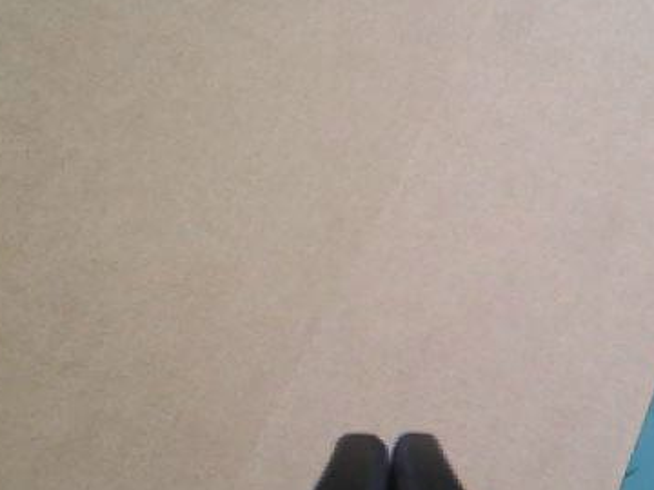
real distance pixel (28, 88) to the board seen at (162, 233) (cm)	7.2
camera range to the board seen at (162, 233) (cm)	28.9
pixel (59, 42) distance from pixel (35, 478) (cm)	14.8
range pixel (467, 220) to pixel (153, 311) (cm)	10.3
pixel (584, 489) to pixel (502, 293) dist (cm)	6.3
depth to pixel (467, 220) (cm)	28.9
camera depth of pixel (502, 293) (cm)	27.9
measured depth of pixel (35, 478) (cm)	26.0
